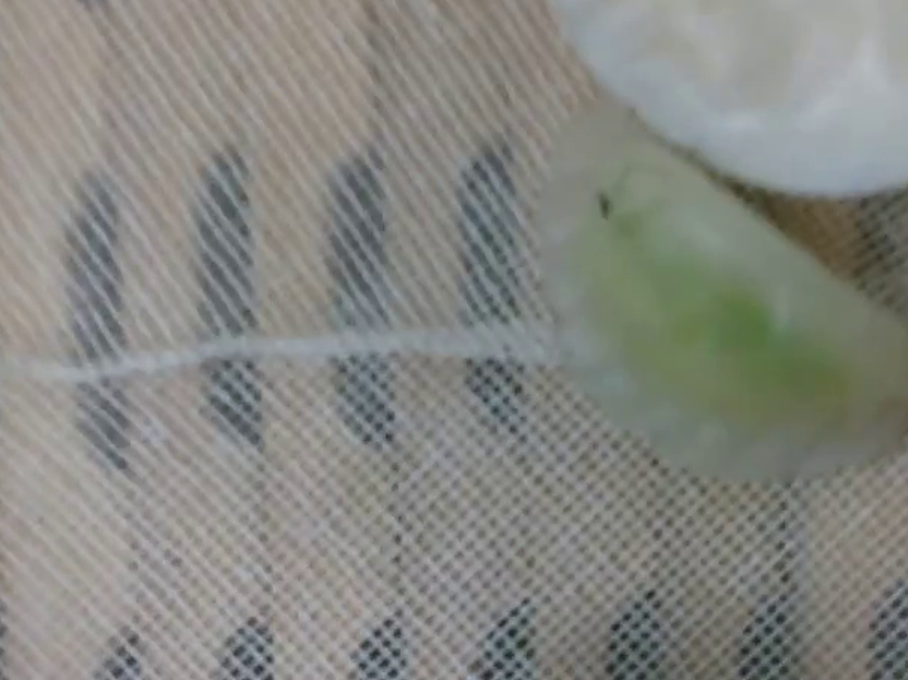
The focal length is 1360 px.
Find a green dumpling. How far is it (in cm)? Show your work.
Location: (727, 327)
Edge pixels: (538, 208), (882, 457)
Size in pixels = sqrt((882 - 538)^2 + (457 - 208)^2) = 425 px
True size: about 4.1 cm
Depth = focal length * true size / size in pixels = 1360 * 4.1 / 425 = 13.1 cm
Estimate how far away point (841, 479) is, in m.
0.134
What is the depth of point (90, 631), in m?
0.131
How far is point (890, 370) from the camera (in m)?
0.127
